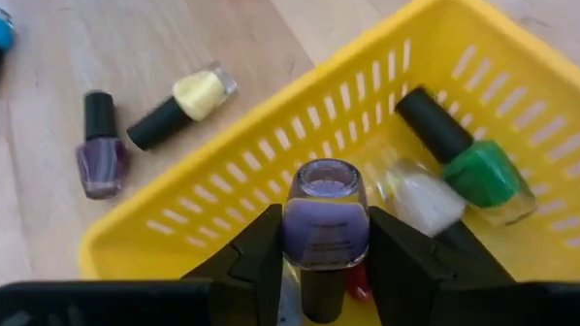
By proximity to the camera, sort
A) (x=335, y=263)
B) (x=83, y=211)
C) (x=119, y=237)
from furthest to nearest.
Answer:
(x=83, y=211) > (x=119, y=237) > (x=335, y=263)

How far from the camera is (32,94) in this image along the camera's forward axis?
0.210 metres

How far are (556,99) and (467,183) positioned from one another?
38mm

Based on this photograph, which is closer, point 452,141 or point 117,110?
point 452,141

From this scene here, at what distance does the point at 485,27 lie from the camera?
0.100 m

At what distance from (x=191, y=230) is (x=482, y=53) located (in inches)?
4.96

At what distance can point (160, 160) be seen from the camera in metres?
0.171

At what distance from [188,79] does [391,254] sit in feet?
0.457

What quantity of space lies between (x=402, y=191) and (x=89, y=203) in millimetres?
163

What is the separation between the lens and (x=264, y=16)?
19.0 cm

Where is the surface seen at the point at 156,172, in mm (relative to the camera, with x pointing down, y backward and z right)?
(5, -169, -72)

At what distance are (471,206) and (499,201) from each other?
1.1cm

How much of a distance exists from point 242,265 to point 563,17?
190mm

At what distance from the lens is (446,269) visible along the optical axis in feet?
0.202

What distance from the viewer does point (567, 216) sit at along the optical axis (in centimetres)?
11.0

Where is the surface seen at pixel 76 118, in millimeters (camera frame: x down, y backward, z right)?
(-28, -194, -134)

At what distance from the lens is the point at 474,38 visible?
105 millimetres

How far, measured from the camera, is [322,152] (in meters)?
0.137

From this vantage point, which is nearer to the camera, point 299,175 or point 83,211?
point 299,175

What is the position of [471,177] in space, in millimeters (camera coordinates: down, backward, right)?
(5, -116, 68)

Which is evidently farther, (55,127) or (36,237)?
(55,127)

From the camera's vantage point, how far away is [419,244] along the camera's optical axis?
0.074m

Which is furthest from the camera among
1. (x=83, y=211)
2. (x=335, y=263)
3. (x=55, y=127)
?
(x=55, y=127)
